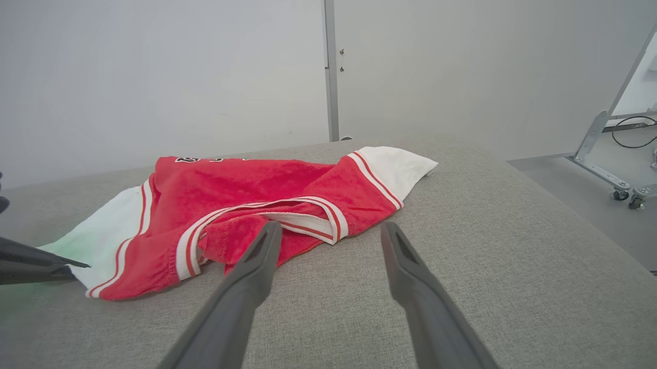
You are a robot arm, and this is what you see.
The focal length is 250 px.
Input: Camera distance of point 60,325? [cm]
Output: 20.4
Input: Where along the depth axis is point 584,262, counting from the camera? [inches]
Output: 9.1
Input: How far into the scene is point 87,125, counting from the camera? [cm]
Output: 53.6
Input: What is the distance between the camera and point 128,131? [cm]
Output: 56.1
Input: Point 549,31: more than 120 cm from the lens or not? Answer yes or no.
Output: no
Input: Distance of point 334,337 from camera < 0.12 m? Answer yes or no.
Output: no
